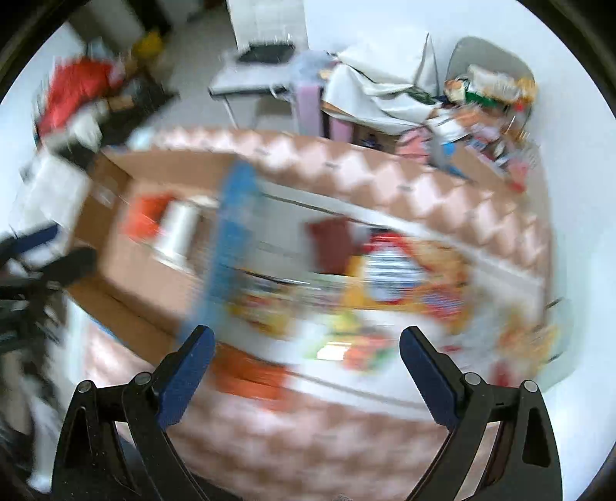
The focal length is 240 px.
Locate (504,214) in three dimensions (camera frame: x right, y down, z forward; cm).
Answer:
(34.5, -8.3, 30.1)

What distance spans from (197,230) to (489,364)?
19.30 inches

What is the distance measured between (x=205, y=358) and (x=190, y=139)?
436mm

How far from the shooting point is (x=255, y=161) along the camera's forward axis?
350 mm

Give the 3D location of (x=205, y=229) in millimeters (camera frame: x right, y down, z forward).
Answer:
(-149, -47, 325)

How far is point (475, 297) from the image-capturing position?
11.25 inches

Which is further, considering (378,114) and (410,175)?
(378,114)

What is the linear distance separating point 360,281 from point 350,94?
70.7cm

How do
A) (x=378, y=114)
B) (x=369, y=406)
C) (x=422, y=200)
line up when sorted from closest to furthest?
(x=369, y=406) → (x=422, y=200) → (x=378, y=114)

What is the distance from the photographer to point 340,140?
0.93 m

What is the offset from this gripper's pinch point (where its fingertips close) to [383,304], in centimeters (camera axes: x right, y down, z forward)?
(9.3, 1.5, 14.7)

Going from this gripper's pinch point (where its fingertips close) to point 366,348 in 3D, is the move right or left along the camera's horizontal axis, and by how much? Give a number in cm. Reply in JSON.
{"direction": "right", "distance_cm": 7.8}

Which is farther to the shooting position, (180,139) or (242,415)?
(180,139)

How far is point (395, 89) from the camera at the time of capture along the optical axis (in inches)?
24.85

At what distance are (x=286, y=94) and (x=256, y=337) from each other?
0.86 meters

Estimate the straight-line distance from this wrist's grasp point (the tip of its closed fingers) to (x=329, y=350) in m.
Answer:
0.18

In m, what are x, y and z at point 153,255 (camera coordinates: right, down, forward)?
(-0.255, -0.011, 0.335)

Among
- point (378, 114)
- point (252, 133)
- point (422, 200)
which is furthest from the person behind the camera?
point (378, 114)

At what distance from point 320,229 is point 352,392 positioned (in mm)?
228

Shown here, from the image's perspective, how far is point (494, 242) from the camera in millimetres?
296

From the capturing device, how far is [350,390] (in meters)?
0.28

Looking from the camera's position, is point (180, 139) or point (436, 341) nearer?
point (436, 341)

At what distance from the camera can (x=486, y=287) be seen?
28.6 cm

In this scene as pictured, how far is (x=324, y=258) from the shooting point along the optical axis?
313 millimetres

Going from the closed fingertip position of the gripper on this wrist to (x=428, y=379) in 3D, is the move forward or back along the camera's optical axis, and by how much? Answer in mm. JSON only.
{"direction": "back", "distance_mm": 53}

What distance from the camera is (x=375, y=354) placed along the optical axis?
28.7 cm

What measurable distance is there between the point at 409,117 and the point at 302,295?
772 millimetres
